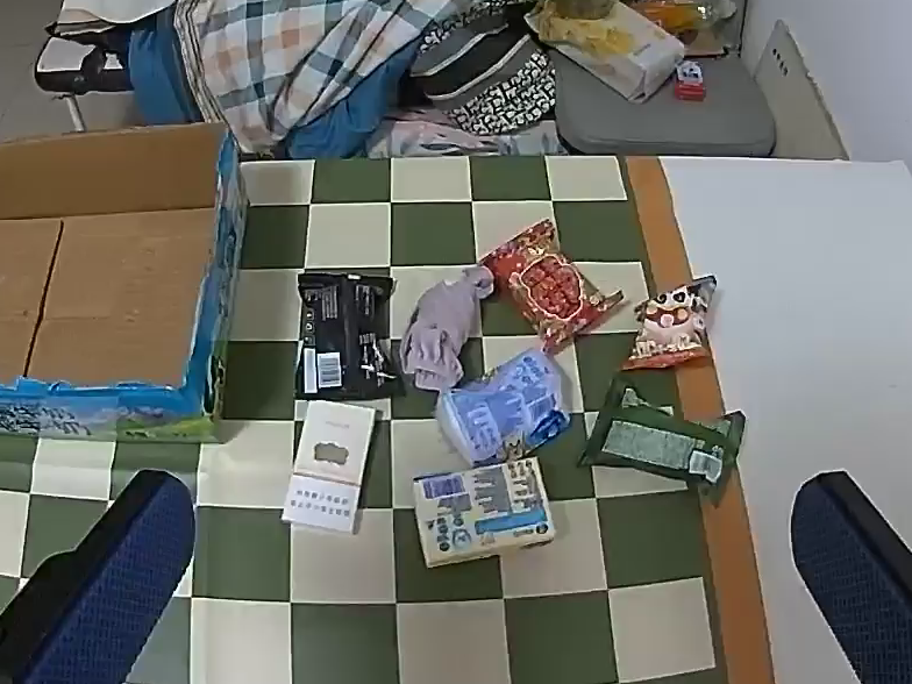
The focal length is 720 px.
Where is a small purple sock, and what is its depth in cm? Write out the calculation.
Position in the image: (447, 337)
Opposite edges: (420, 389), (465, 268)
Apparent size = √((465 − 420)² + (389 − 268)²) = 129 px
True size ≈ 11.4 cm
Depth = focal length × true size ÷ apparent size = 720 × 11.4 ÷ 129 = 63.6 cm
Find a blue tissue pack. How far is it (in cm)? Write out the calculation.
Position in the image: (505, 407)
Opposite edges: (449, 440), (565, 381)
Apparent size = √((565 − 449)² + (440 − 381)²) = 130 px
True size ≈ 10.7 cm
Depth = focal length × true size ÷ apparent size = 720 × 10.7 ÷ 130 = 59.3 cm
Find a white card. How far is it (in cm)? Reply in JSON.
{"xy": [330, 465], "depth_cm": 54.7}
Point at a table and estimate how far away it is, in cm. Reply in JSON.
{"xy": [825, 297], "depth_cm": 69.3}
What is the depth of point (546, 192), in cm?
73.9
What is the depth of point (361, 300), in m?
0.623
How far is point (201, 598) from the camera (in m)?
0.487
